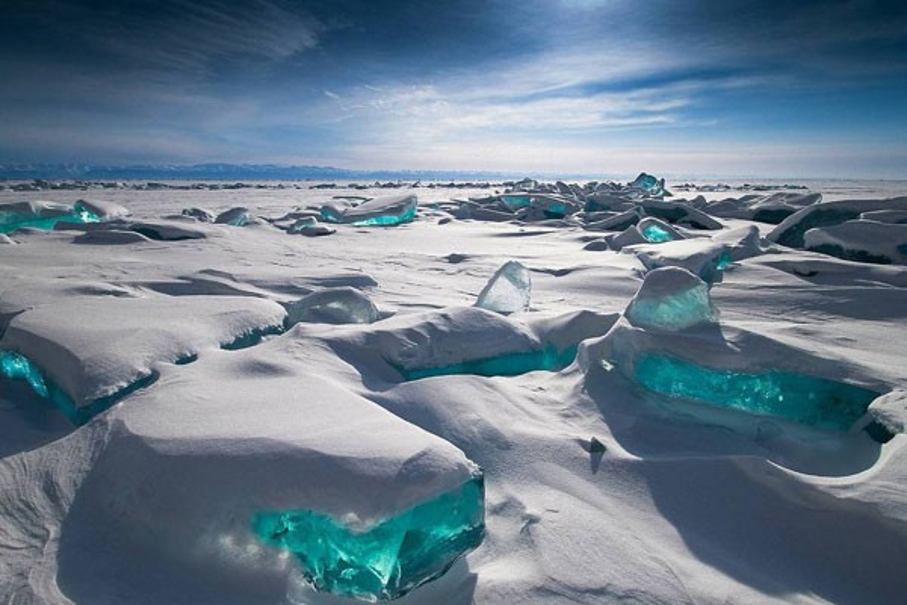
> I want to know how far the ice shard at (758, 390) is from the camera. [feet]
around 6.6 ft
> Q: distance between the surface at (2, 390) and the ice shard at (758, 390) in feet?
around 8.2 ft
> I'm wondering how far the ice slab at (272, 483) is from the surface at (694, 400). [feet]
around 4.6 ft
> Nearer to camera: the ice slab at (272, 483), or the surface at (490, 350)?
the ice slab at (272, 483)
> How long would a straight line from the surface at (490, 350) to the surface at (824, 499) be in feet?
around 3.8 ft
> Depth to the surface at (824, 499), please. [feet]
around 4.9 ft
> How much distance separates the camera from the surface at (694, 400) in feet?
around 6.6 ft
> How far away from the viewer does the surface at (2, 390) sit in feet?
around 6.4 ft
